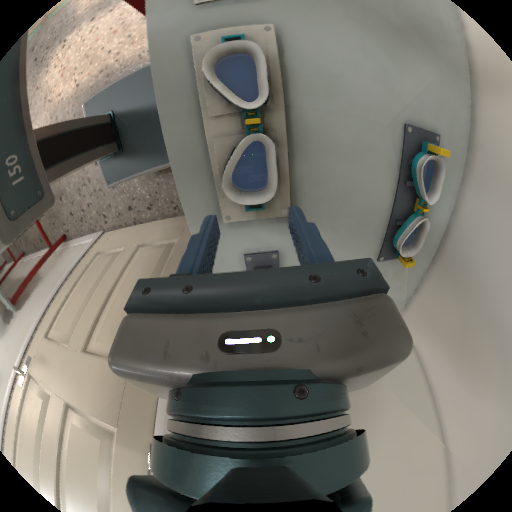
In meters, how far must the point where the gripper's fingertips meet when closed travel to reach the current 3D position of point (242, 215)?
0.042

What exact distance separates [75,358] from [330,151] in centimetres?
80.3

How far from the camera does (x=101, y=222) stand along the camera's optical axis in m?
0.988

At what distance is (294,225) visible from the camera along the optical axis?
13.3 cm

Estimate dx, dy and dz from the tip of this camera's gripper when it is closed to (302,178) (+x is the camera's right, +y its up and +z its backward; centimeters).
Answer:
(5.0, 4.9, -2.2)

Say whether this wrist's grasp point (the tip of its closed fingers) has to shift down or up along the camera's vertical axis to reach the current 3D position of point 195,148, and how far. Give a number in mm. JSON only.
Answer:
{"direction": "up", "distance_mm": 73}

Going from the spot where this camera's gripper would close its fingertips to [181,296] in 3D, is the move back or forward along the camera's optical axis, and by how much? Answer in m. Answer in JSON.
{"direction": "back", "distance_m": 0.090}

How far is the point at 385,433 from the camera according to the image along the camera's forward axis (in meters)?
0.197

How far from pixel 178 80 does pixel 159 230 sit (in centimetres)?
90.0

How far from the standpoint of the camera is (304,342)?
0.051 m

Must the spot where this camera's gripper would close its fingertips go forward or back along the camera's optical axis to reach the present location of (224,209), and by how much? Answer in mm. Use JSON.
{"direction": "forward", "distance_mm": 34}

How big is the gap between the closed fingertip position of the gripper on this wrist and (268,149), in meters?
0.061

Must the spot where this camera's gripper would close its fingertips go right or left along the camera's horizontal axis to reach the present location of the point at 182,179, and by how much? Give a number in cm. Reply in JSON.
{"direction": "left", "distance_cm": 7.3}

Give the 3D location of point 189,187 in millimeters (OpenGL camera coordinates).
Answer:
(-69, 71, -185)

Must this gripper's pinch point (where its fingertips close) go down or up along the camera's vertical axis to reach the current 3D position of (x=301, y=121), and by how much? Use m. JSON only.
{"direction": "up", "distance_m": 0.095}

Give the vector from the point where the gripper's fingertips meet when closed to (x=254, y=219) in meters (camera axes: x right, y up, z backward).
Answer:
(0.001, 0.009, -0.043)

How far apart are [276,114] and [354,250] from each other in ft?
0.649

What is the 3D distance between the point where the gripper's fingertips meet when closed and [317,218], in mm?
91

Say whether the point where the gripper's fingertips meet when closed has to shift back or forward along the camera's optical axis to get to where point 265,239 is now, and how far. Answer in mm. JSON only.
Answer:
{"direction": "forward", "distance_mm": 69}

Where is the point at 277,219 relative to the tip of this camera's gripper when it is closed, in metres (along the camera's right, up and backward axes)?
(0.027, 0.011, -0.052)
